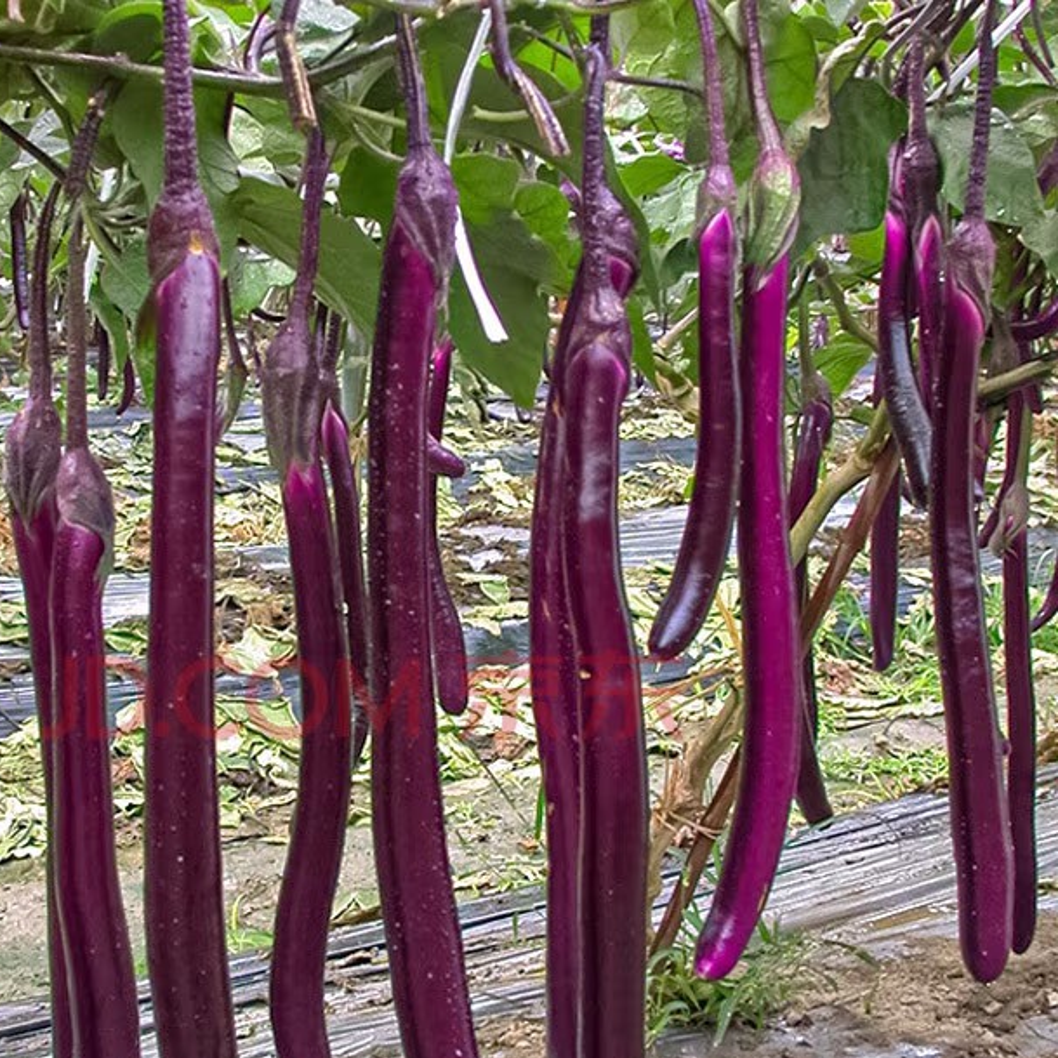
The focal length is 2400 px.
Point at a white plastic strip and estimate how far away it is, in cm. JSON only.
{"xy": [462, 235], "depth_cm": 78.0}
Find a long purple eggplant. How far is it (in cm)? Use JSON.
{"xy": [412, 704], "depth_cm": 78.0}
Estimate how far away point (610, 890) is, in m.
0.82
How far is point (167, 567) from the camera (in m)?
0.74
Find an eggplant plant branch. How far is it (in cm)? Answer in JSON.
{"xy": [157, 73], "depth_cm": 87.4}
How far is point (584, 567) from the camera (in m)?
0.80
